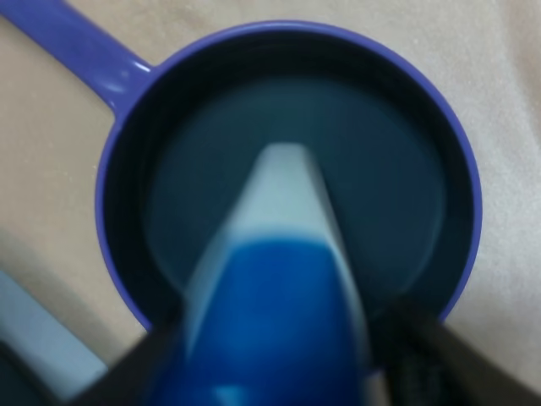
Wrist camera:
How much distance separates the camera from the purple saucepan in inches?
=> 9 in
